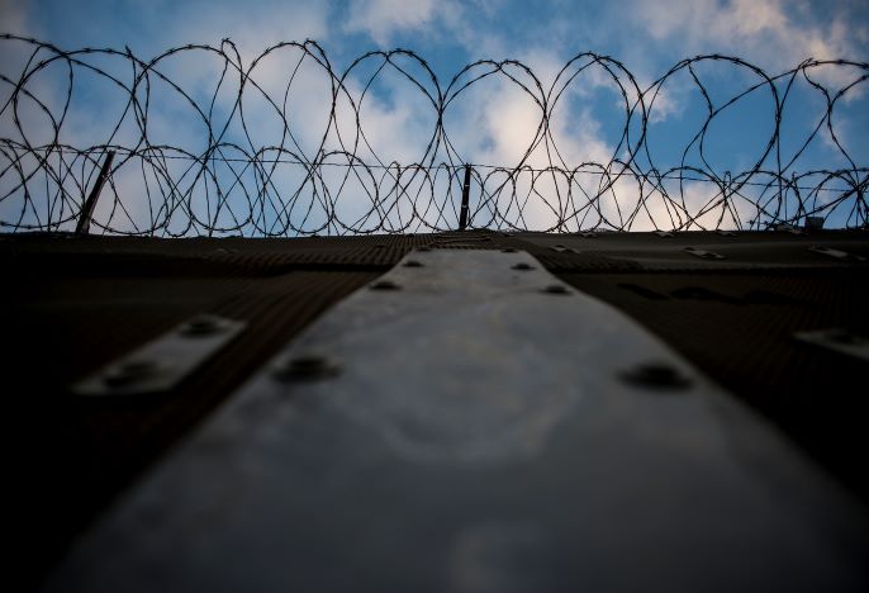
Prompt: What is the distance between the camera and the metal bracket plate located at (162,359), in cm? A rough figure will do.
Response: 41

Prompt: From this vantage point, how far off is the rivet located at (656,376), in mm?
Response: 335

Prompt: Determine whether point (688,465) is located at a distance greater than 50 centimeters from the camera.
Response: No.

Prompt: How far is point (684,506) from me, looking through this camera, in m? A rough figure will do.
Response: 0.26

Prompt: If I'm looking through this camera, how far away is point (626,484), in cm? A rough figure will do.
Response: 27

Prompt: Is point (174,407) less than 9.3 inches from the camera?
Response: No.

